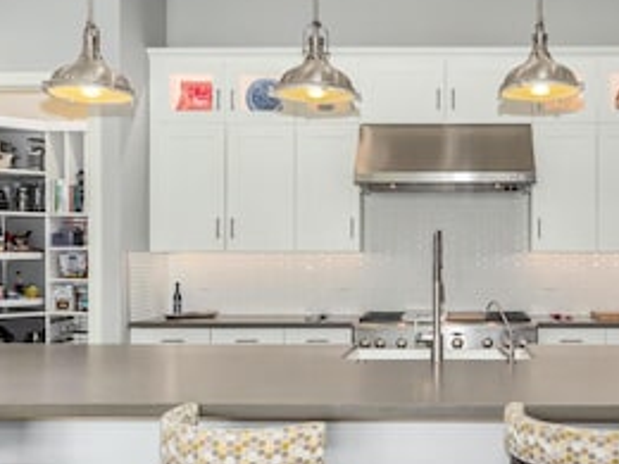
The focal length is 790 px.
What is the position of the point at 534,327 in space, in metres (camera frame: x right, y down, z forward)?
(1.38, 0.58, 4.69)

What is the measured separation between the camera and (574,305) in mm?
5195

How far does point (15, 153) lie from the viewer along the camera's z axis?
6.29m

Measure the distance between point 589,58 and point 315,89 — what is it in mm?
2704

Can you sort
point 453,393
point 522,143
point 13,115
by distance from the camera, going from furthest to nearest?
point 13,115
point 522,143
point 453,393

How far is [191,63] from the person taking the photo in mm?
5256

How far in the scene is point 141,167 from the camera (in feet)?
17.4

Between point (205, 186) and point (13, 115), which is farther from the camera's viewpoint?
point (13, 115)

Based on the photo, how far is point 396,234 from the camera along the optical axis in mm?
5387

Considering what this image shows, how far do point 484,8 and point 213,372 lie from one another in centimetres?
364

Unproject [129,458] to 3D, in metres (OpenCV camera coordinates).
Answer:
(-0.55, 0.71, 2.59)

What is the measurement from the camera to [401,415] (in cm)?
204

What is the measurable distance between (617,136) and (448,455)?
3.12 meters

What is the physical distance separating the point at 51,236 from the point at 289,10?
244 centimetres

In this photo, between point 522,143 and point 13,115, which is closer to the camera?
point 522,143

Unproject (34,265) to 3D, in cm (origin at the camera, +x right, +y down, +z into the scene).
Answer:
(-201, 25, 631)

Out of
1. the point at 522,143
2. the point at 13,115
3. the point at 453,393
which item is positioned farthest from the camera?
the point at 13,115

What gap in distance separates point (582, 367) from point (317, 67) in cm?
141

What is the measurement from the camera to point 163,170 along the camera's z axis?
5288mm

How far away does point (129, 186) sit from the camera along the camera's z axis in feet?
16.8

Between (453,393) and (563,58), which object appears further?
(563,58)

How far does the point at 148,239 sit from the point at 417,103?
194 cm

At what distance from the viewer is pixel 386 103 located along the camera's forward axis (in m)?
5.08
